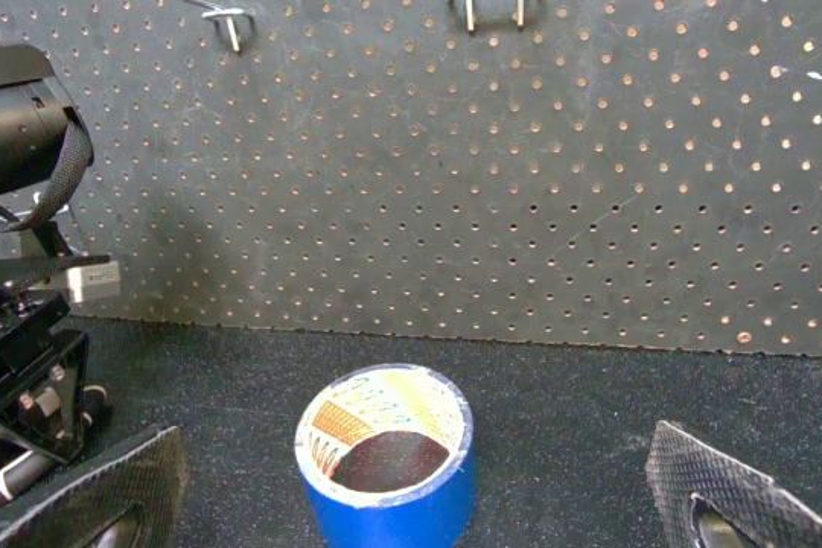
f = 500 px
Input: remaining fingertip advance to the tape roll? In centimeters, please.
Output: Approx. 15.3 cm
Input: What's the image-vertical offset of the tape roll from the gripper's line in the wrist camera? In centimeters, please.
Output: Down 15.8 cm
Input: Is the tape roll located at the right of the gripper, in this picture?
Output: No
